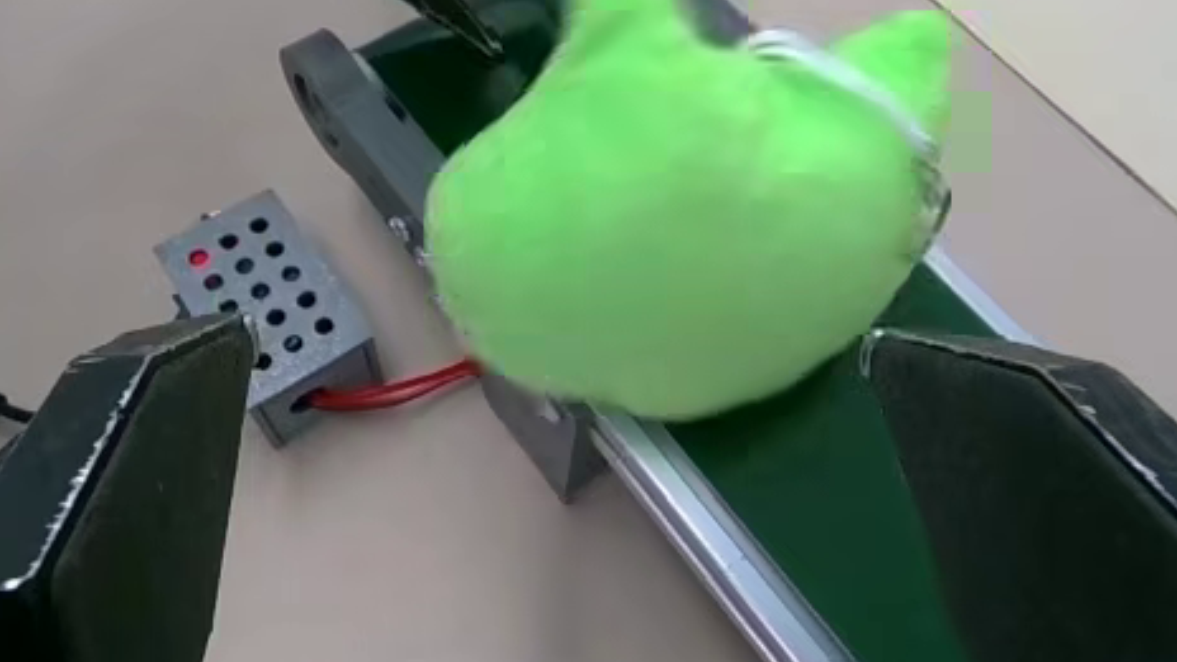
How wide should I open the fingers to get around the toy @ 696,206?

about 9.3 centimetres

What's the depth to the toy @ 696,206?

about 17.1 centimetres

